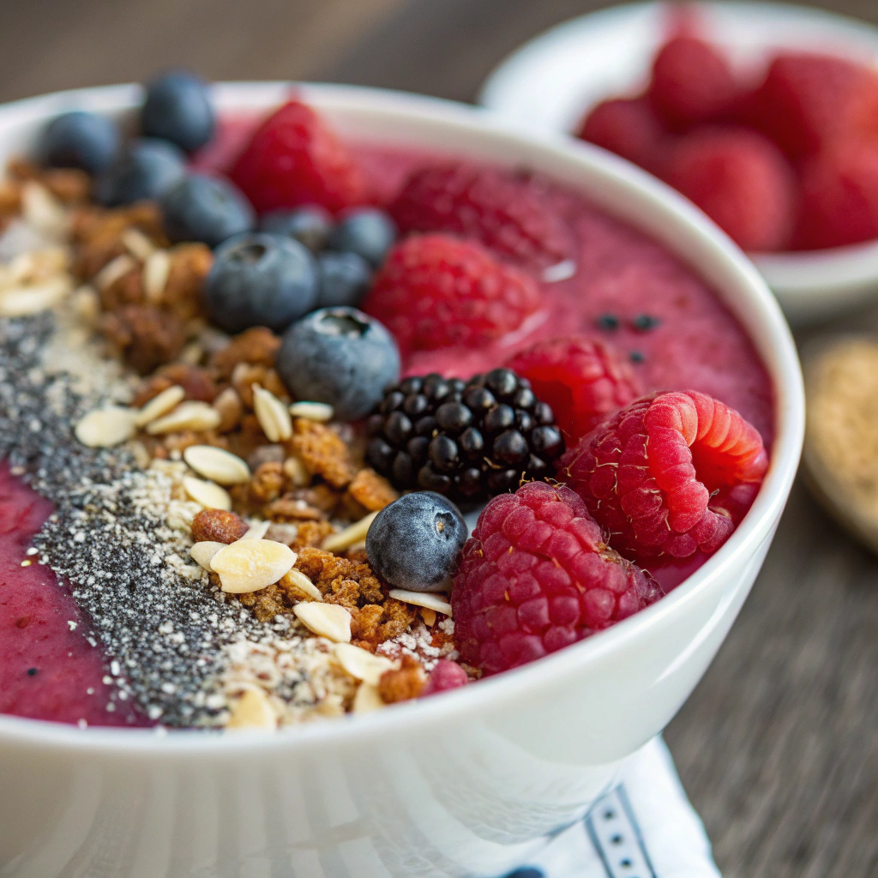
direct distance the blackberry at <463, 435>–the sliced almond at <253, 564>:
3cm.
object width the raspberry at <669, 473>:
2cm.
